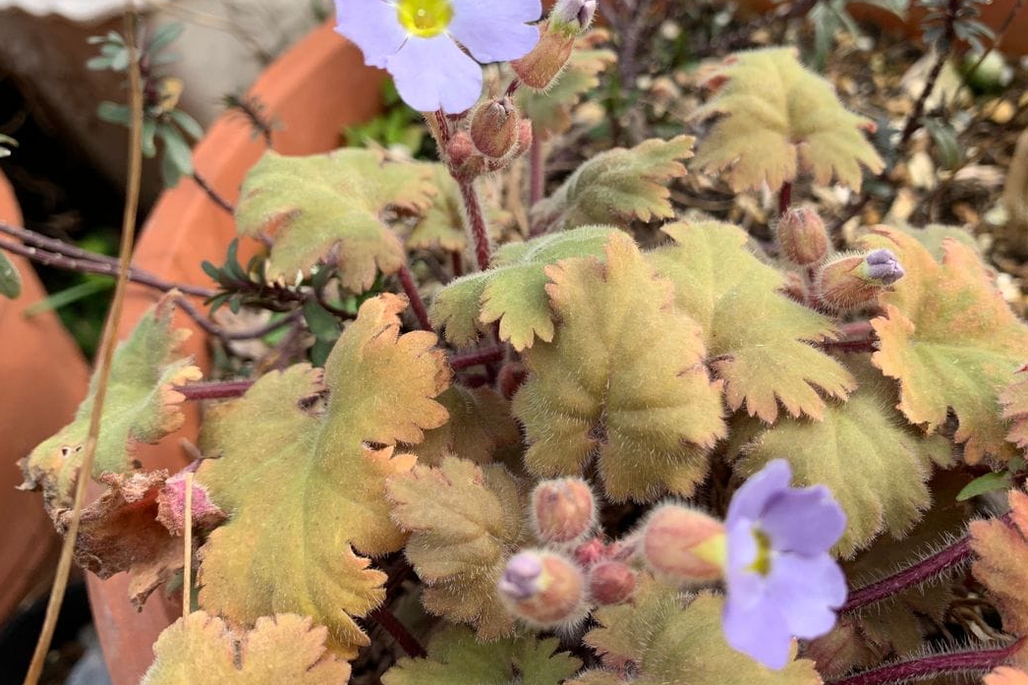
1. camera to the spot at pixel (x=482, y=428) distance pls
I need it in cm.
19.8
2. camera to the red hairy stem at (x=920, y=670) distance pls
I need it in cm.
17.6
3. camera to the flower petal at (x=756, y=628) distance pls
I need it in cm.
13.7
